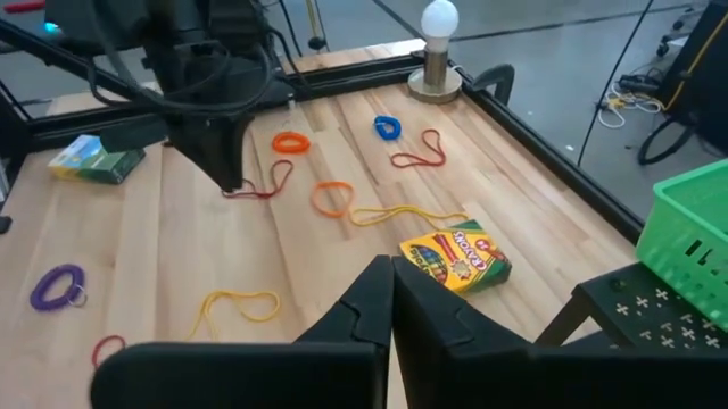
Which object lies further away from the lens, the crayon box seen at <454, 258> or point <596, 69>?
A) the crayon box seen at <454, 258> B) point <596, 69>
B)

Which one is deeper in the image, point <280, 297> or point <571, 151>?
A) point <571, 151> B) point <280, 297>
A)

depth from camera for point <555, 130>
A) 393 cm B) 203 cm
B)

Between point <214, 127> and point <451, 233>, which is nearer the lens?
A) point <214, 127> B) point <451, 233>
A)

